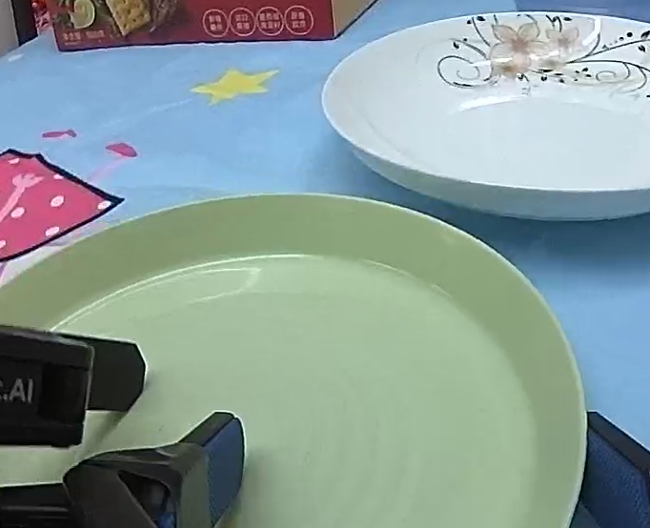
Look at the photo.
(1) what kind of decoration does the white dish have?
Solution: it has pale peach flowers with dark curling vines near the rim.
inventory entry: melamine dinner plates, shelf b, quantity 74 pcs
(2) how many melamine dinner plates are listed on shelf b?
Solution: there are 74 pcs listed on shelf b.
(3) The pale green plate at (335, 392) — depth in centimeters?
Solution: 16.1 cm
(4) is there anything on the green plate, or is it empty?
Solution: it's empty of food
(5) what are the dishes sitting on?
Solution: a light blue cloth with cartoon prints
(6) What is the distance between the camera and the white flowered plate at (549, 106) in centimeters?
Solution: 30.2 cm
